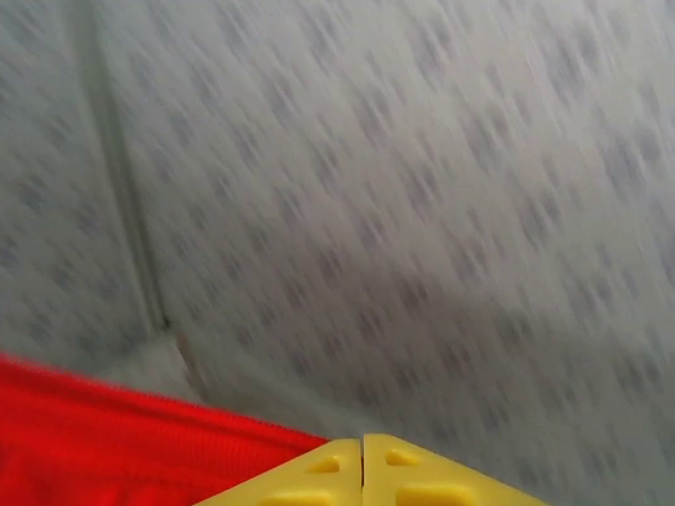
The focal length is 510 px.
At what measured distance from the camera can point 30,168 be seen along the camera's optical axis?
677 millimetres

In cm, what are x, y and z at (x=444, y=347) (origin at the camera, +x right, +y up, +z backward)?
(12.3, -10.9, -57.0)

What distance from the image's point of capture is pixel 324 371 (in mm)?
721

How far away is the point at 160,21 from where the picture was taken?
60.7 centimetres

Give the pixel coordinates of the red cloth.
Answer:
[71, 466]

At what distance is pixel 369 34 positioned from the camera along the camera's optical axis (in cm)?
46.0

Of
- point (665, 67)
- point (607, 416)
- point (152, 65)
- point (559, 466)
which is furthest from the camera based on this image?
point (152, 65)

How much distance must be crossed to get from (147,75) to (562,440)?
0.664 metres

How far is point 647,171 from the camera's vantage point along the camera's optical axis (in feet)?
1.232

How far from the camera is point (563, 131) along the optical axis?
0.399 meters

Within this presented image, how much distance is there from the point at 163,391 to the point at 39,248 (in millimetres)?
268

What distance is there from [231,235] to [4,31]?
35.3 cm

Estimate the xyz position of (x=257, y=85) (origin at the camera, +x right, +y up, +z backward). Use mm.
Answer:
(-88, 183, -563)

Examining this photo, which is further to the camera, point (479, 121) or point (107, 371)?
point (107, 371)

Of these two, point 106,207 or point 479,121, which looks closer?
point 479,121

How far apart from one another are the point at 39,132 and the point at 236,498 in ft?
2.419

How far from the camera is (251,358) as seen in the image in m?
0.811

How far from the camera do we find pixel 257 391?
75.1 cm
